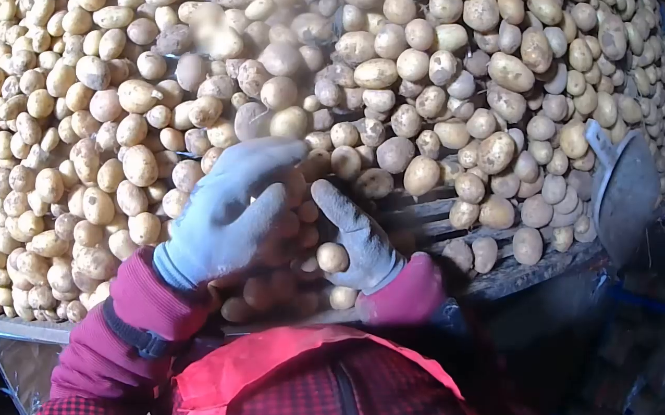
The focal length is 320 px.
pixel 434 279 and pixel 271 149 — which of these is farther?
pixel 434 279

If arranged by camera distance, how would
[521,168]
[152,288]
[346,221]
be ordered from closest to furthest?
[152,288], [346,221], [521,168]

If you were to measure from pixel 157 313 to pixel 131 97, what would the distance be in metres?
0.260

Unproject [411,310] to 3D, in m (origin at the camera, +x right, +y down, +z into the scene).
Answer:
(0.083, 0.104, 0.311)

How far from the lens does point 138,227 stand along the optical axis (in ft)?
1.087

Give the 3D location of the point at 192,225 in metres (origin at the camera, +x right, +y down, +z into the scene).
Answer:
(-0.111, 0.016, 0.238)

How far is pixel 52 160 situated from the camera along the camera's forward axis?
322mm

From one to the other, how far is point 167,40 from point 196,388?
0.413m

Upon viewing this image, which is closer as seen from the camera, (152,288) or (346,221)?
(152,288)

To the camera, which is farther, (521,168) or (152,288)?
(521,168)

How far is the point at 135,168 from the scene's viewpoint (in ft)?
1.069

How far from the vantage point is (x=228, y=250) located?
0.795 feet

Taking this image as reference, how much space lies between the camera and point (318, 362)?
231 millimetres

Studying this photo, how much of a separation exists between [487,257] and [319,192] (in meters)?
0.287

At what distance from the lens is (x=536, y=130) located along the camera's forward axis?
14.85 inches

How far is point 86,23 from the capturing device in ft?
1.013

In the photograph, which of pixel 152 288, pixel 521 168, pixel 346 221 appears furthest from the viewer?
pixel 521 168

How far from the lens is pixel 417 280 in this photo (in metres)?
0.316

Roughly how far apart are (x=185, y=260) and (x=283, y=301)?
0.179 metres

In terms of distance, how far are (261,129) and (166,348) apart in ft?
0.892

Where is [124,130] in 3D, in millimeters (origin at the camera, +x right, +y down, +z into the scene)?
(-248, -92, 318)

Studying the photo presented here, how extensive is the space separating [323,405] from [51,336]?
0.463 m

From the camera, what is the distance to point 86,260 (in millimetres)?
309
